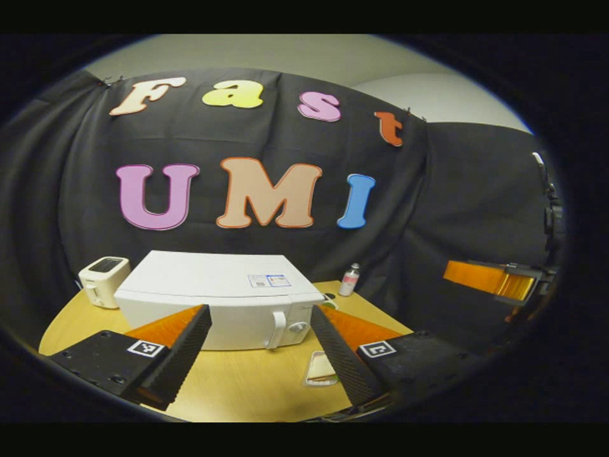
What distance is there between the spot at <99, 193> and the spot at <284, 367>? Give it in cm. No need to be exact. 86
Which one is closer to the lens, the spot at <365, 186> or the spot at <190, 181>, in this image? spot at <190, 181>
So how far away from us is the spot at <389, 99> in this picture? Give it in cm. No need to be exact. 78
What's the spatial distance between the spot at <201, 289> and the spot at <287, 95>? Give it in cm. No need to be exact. 80
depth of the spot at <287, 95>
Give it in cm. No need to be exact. 64
